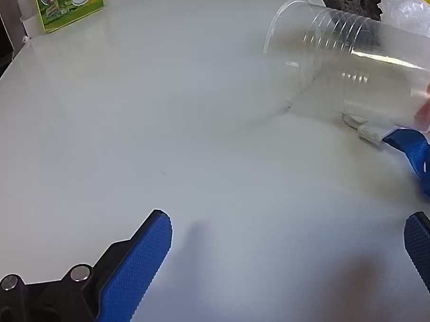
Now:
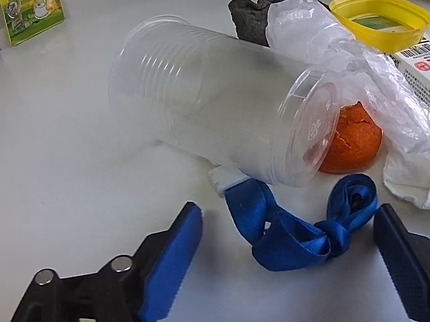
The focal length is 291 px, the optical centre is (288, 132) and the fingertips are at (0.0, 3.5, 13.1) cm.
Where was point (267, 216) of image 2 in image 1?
[426, 157]
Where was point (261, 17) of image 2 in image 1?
[352, 6]
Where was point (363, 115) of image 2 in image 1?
out of view
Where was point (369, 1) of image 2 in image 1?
out of view
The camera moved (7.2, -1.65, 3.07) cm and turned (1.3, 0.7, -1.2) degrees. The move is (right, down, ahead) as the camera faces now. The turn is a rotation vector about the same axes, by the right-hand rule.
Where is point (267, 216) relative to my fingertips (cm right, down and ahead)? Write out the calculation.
Same point in image 1: (426, 157)
Lens distortion: too large to triangulate
Depth ≈ 10.0 cm
Right of the camera = (x - centre x) × depth / focal length = (267 - 288) × 10.0 / 291 = -0.7 cm
Down from the camera = (y - centre y) × depth / focal length = (216 - 132) × 10.0 / 291 = 2.9 cm
Offset = (right, down, depth) - fingertips = (-0.7, 2.9, 10.0) - (0.0, 3.5, 13.1) = (-0.7, -0.6, -3.1) cm
Between the fingers? maybe
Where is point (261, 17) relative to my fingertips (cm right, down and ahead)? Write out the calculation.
Same point in image 1: (352, 6)
Lens distortion: too large to triangulate
Depth ≈ 19.3 cm
Right of the camera ≈ -1.9 cm
Down from the camera ≈ -8.1 cm
Offset = (right, down, depth) - fingertips = (-1.9, -8.1, 19.3) - (0.0, 3.5, 13.1) = (-1.9, -11.6, 6.2) cm
Between the fingers? no
